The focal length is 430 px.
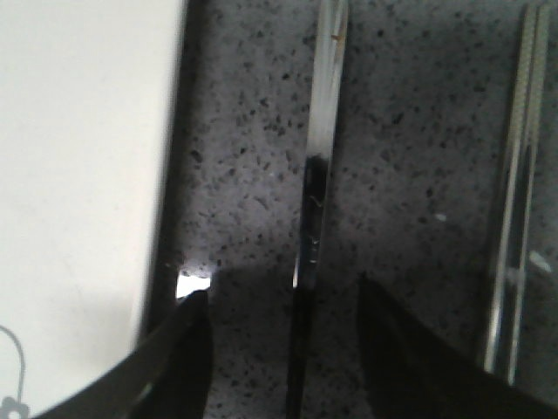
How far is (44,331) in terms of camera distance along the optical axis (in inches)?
5.24

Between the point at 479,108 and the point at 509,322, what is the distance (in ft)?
0.20

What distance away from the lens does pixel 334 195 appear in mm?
128

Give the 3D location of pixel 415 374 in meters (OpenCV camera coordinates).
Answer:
(0.023, 0.029, 0.073)

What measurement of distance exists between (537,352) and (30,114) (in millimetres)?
166

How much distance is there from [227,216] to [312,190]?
2.7cm

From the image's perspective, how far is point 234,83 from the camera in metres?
0.13

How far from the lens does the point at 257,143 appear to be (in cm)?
13.0

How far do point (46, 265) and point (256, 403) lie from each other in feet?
0.25

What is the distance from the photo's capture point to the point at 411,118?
12.6 cm

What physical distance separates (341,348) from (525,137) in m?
0.08

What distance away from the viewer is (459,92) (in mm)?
126

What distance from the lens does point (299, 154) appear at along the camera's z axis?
0.13 m

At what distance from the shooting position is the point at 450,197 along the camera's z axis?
126 millimetres

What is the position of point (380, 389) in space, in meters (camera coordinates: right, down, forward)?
(0.021, 0.038, 0.086)

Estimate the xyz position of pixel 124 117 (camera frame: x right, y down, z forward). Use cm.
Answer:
(-4.6, -2.5, 13.1)

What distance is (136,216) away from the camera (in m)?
0.13

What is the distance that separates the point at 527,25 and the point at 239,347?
0.12 metres
